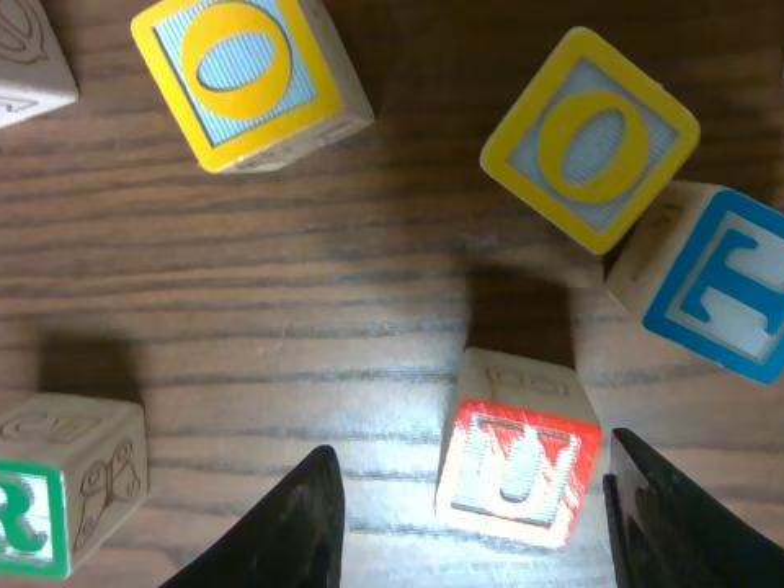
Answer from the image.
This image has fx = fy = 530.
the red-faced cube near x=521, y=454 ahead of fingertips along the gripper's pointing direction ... 0.5 in
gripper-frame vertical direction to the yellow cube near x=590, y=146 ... up
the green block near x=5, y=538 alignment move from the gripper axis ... 4.0 in left, 1.1 in down
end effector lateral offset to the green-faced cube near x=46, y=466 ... 3.5 in left
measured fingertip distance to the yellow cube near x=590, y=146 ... 2.6 in
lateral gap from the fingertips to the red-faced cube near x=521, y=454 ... 0.5 in right
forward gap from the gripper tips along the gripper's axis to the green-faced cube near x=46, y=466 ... 0.6 in
